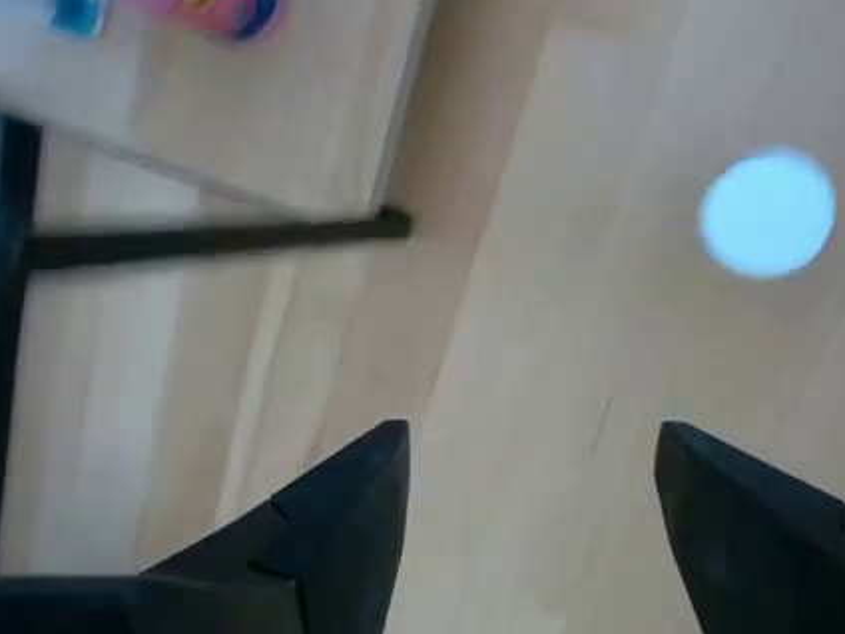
> hmm, the pink bottle... left of my hand or right? Answer in JSON.
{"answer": "left"}
> Estimate how much forward motion is left before the fingertips draw even with the pink bottle. Report lengths in millimeters. No need to be exact. Answer in JSON.
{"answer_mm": 138}
> Along the tool's up/down axis, how far is the pink bottle from the gripper's pointing line in millimeters? No need to be exact. Answer in JSON. Count down as positive.
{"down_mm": -86}
